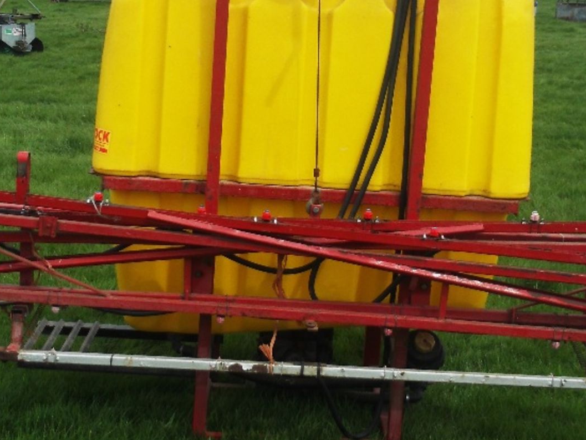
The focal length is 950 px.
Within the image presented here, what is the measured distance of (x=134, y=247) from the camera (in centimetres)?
476

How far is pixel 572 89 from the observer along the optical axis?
16482 millimetres

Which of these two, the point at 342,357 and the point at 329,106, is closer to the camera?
the point at 329,106

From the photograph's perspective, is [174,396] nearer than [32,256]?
No

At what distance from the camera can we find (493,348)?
6139 millimetres

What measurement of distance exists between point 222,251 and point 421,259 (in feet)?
2.81

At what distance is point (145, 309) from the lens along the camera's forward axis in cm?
410

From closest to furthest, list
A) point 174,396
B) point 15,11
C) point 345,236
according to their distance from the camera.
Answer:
point 345,236
point 174,396
point 15,11

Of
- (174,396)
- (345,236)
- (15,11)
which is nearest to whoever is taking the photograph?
(345,236)

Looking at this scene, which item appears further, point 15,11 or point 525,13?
point 15,11

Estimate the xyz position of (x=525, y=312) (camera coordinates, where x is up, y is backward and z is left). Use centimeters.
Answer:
(-42, -439, -106)

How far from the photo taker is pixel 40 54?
1719cm

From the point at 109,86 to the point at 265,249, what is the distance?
1071 millimetres

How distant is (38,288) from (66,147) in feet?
23.8

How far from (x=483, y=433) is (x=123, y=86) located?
2.47 metres

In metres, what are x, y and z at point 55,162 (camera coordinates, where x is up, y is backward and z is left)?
(0.62, -10.25, 2.56)

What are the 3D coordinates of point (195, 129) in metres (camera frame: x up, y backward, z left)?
(0.41, -4.30, 0.44)

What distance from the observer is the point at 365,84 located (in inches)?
170

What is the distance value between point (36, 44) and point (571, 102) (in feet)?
31.7

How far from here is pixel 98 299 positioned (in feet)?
13.6

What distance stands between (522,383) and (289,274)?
1158 millimetres

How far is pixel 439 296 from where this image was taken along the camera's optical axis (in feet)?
15.0

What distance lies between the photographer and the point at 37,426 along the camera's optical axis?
454cm
